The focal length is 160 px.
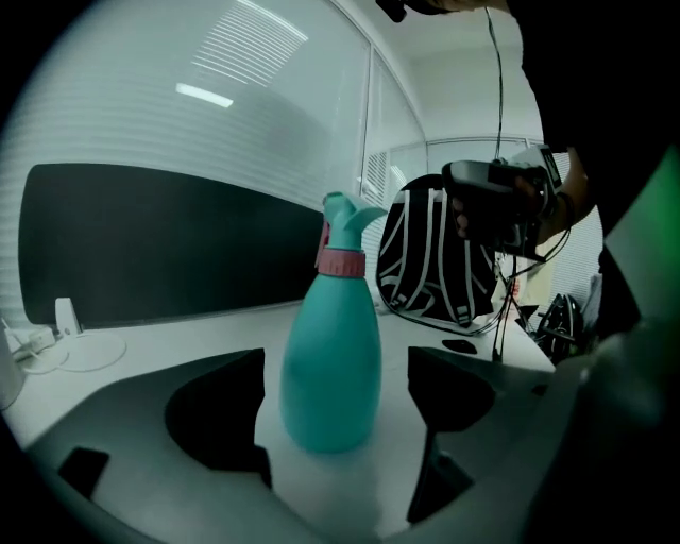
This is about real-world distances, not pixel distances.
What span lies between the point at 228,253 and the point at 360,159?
0.642 meters

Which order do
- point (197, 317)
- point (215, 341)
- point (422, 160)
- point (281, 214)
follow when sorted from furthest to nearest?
1. point (422, 160)
2. point (281, 214)
3. point (197, 317)
4. point (215, 341)

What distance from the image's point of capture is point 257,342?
0.209m

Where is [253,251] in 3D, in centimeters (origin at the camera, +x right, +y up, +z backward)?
(-17.4, 4.0, -29.5)

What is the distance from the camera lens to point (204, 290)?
23.1cm

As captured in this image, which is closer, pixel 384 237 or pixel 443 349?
pixel 443 349

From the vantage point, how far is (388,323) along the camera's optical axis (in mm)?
358

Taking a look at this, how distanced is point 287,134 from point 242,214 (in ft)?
0.914

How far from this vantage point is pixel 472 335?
302 mm

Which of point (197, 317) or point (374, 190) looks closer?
point (197, 317)

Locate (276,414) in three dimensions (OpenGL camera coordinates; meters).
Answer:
(-0.055, -0.124, -0.105)

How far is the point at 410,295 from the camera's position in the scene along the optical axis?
0.425 m

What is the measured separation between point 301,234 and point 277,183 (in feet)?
0.483

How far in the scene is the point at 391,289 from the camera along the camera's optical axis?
1.505 ft

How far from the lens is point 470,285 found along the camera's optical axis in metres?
0.329

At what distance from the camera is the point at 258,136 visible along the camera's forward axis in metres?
0.290

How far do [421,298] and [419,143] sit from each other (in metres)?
1.915

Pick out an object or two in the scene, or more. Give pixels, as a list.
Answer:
- pink collar [342, 260]
- upright spray bottle [330, 362]
